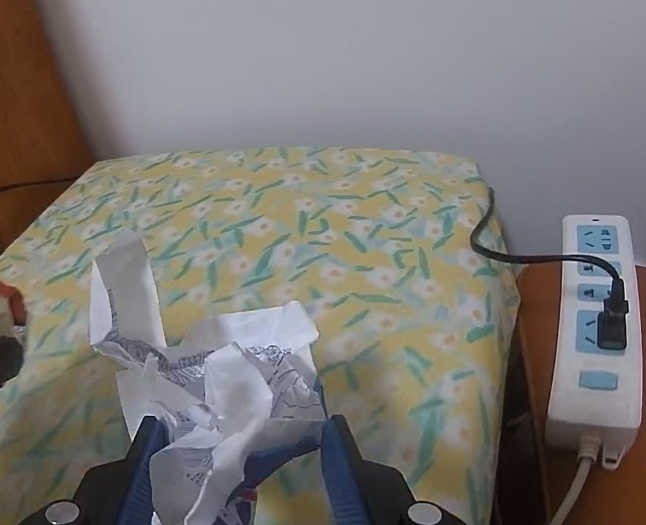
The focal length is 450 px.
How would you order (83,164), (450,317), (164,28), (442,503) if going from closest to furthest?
(442,503)
(450,317)
(164,28)
(83,164)

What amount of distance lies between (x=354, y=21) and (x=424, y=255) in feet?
0.71

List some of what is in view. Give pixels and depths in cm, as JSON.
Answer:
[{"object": "crumpled white paper", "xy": [221, 389], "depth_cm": 11.8}, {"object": "white power strip", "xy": [597, 324], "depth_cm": 24.2}]

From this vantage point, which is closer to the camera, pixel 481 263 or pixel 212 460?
pixel 212 460

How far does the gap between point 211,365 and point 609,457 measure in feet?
0.74

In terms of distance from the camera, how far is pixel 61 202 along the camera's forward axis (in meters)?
0.38

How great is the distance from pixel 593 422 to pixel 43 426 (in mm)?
301

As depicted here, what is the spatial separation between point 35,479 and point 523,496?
0.28 m

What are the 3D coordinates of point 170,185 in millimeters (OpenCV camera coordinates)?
(-133, -70, 380)

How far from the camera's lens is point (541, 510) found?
8.45 inches

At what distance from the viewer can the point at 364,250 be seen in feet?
0.95

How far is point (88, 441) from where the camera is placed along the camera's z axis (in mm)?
194

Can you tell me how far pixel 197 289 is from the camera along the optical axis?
27.6 cm

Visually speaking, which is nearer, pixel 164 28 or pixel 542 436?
pixel 542 436

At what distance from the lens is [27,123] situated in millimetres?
374

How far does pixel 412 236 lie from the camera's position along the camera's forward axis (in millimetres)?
298

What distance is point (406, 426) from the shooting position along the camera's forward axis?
19.4cm

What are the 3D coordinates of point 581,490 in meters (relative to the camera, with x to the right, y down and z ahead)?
(0.152, 0.118, 0.198)
